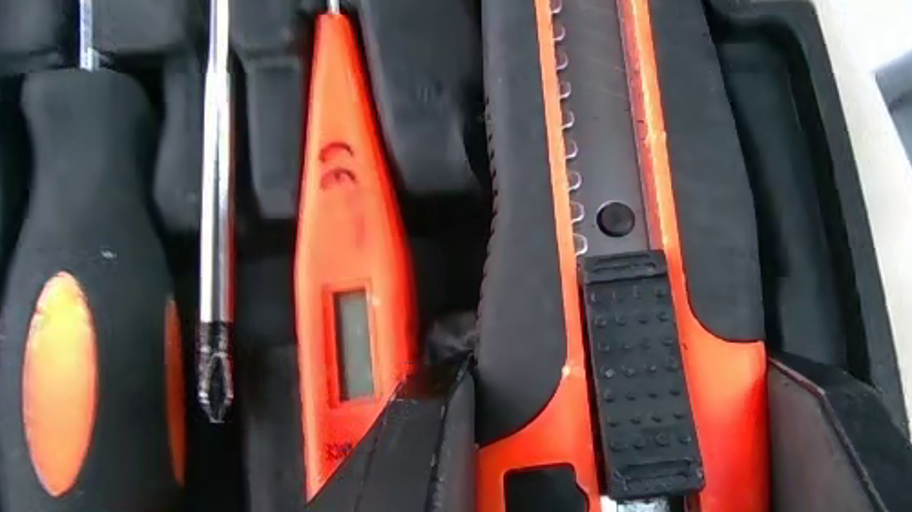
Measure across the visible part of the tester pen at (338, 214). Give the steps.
Real size ≈ 1.5 cm
Endpoints: (299, 217), (397, 212)
Size in the image = √((397 - 299)² + (217 - 212)²) = 98 px
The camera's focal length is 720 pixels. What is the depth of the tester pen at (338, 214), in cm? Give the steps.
Depth = focal length · real size / size in the image = 720 · 1.5 / 98 = 11.0 cm
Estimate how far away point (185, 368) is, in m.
0.112
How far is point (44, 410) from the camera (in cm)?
9.5
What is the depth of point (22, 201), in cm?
11.3
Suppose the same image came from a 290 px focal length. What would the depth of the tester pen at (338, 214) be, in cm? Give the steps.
Depth = focal length · real size / size in the image = 290 · 1.5 / 98 = 4.4 cm
